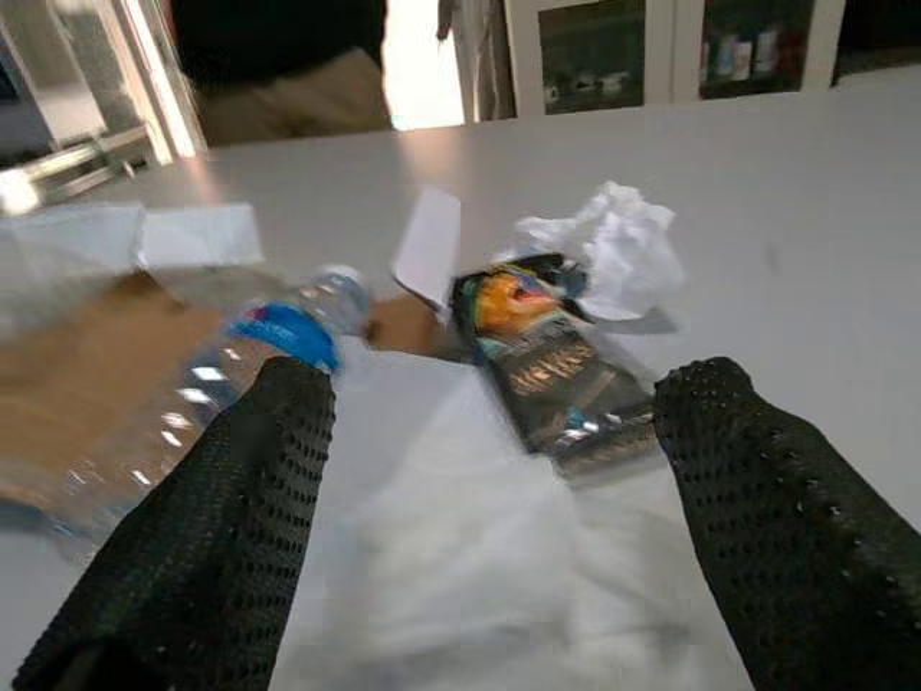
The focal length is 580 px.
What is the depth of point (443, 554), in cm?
14.8
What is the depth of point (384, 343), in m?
0.244
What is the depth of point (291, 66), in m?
0.898
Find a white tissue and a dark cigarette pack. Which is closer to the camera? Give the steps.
White tissue: pixel (619, 233), depth: about 25.7 cm
Dark cigarette pack: pixel (580, 411), depth: about 17.4 cm
Depths: 17.4 < 25.7
Closer to the camera: dark cigarette pack
